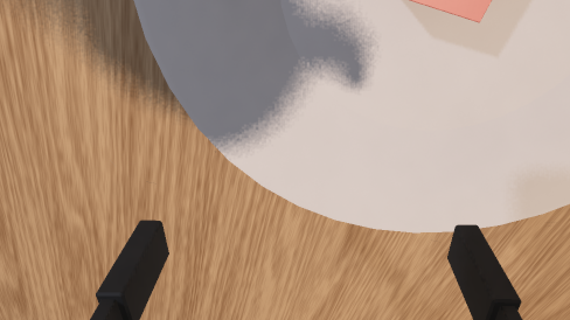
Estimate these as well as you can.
* **the plate seen at column 388, row 71 forward separation from fingertips along the gripper's pointing direction:** 9.1 cm
* **fingertips → point column 429, row 53:** 10.9 cm
* **pre-approach gripper alignment for the plate seen at column 388, row 71:** Right 3.7 cm, up 1.8 cm
